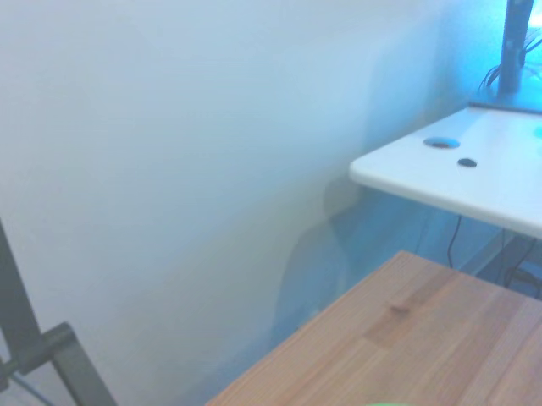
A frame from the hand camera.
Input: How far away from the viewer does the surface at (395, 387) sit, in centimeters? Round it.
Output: 46
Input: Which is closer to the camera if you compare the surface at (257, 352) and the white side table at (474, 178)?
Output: white side table at (474, 178)
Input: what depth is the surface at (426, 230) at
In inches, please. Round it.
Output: 59
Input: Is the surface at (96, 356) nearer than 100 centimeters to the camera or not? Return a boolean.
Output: true
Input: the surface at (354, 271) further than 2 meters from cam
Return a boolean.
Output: false
